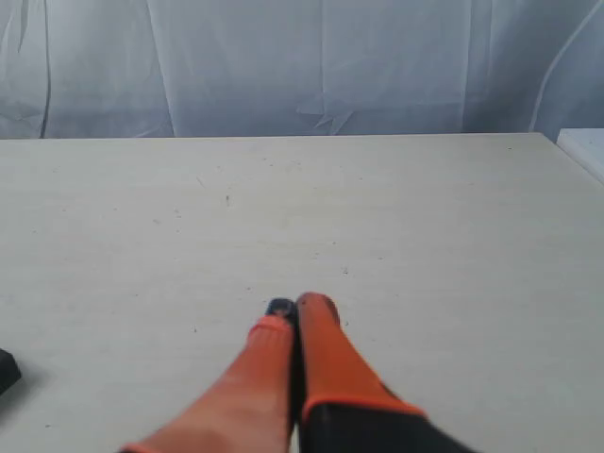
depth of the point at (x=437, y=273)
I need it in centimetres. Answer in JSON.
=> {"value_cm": 42}
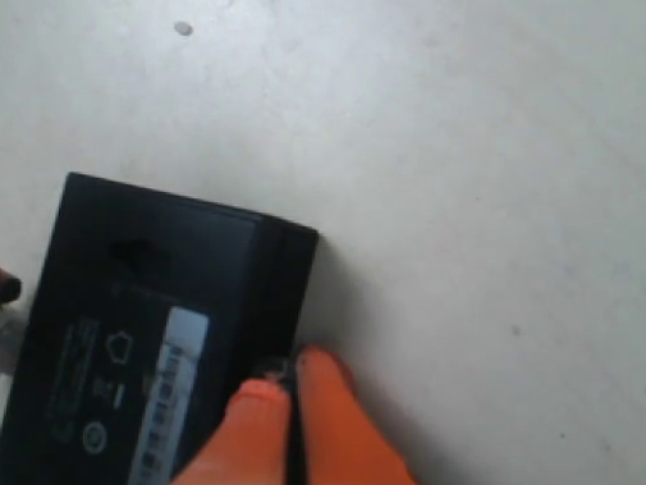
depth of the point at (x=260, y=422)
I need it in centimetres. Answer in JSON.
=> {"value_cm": 9}
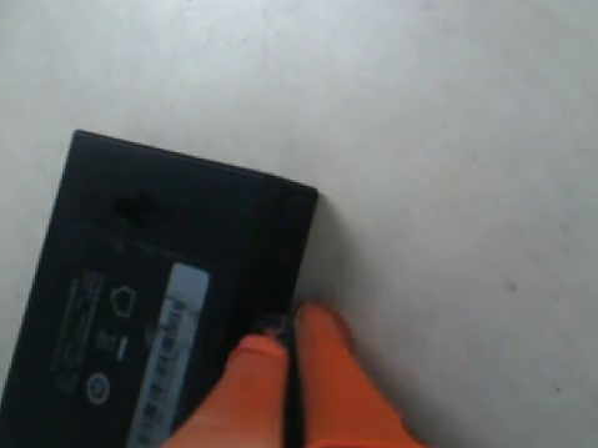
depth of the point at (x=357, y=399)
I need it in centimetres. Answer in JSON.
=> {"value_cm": 9}
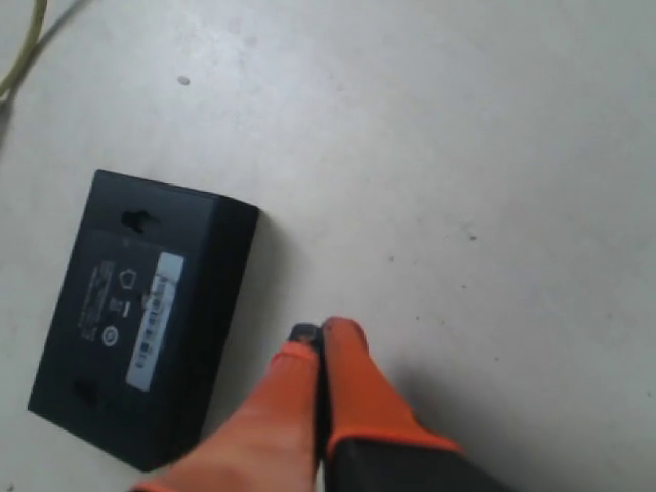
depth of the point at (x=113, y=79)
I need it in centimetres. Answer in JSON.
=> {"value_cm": 21}
